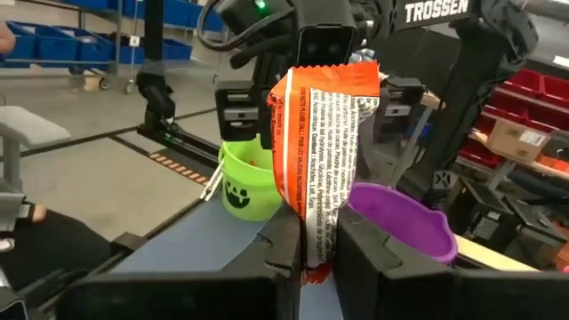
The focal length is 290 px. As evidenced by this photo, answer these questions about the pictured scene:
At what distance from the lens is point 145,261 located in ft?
1.22

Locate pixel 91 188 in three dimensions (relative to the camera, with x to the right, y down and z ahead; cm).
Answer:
(-116.0, 15.7, 169.4)

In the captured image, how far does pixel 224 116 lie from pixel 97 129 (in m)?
2.57

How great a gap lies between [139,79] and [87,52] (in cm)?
295.6

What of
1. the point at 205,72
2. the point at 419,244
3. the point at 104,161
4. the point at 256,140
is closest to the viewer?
the point at 419,244

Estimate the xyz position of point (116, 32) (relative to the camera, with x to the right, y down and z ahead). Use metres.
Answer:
(-1.880, -1.427, 3.144)

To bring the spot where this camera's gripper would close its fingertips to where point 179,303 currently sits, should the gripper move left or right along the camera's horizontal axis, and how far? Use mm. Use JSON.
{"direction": "left", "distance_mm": 24}

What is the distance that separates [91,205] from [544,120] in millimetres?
4654

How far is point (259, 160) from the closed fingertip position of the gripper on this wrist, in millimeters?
467

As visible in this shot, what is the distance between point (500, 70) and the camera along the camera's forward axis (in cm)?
41.5

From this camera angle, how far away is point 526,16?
39.6 centimetres

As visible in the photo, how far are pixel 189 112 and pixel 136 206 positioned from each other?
1752mm

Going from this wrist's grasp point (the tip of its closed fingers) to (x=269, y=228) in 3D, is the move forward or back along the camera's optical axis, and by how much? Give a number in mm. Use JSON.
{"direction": "back", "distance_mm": 30}

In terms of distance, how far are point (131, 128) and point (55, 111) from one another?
611 millimetres

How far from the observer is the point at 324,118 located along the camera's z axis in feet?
0.29

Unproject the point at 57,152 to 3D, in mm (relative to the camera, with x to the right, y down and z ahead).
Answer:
(-1542, -62, 1916)

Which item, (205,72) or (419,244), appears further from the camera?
(205,72)

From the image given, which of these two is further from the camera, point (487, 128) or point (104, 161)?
point (487, 128)

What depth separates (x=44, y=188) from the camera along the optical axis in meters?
1.59

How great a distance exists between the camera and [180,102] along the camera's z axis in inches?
132.93

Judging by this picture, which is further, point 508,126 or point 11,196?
point 508,126

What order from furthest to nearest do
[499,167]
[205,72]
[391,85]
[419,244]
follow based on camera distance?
[205,72], [499,167], [419,244], [391,85]

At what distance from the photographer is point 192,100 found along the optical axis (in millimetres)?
3603

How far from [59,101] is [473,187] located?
139.20 inches

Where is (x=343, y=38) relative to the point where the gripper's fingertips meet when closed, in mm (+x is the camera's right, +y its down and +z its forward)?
(37, -120, 126)

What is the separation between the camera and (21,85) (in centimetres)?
263.2

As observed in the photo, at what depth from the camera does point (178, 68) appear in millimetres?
4016
